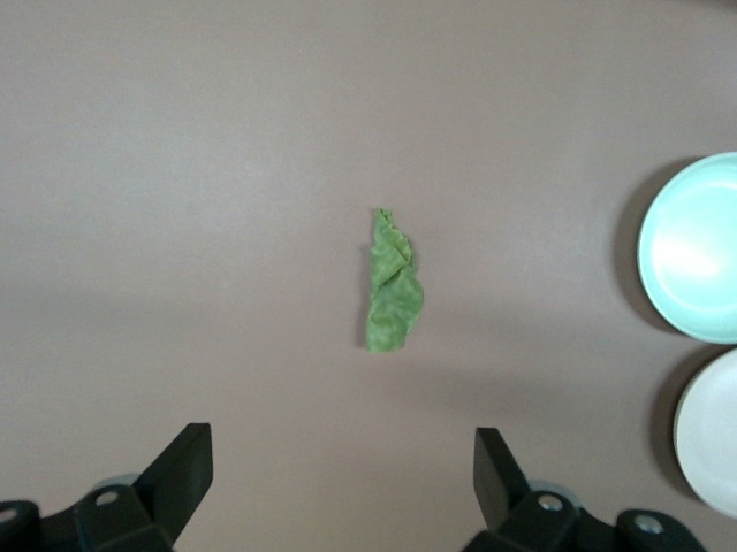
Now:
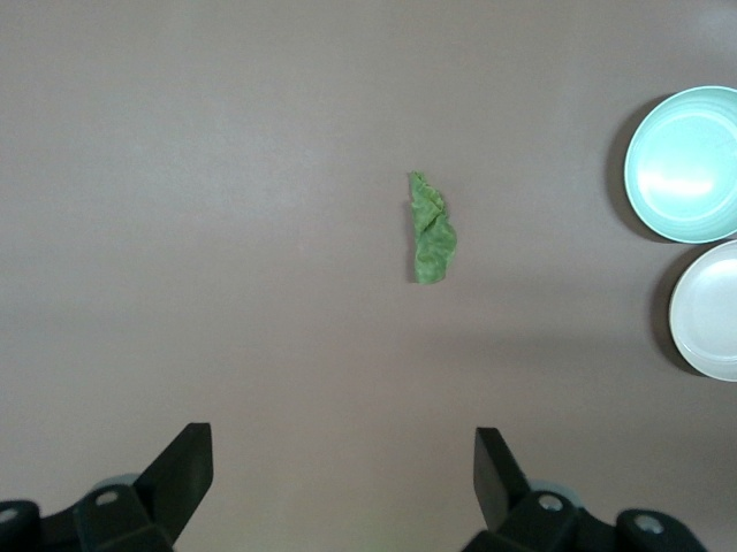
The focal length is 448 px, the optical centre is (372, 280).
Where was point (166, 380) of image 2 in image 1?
[22, 435]
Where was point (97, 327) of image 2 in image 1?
out of view
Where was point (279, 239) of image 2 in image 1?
[196, 271]
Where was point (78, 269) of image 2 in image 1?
out of view
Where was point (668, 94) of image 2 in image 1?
[699, 156]
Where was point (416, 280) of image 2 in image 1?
[366, 345]
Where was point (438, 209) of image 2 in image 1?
[403, 260]
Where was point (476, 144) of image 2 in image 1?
[461, 184]
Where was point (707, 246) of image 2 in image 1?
[726, 347]
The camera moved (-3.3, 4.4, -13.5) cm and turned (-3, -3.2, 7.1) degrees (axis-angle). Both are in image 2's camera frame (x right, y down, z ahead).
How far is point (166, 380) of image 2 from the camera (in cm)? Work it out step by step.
Match in image 1: (22, 435)
Lens distortion: small
Without the rotation = (22, 435) rotated by (3, 3.2, -7.1) degrees = (85, 442)
Shift in x = 85 - 166 = -81 px
Pixels from centre = 85 - 372 = -287 px
Depth = (focal length * move right - pixels from centre * move ahead) / shift = (448 * (-3.3) - (-287) * (-13.5)) / (-81) = (-1478.4 - 3874.5) / (-81) = -5352.9 / (-81) = 66.1 cm
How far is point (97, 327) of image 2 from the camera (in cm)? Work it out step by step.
Match in image 1: out of view, so can't triangulate
Depth by eye ~ 64.8 cm
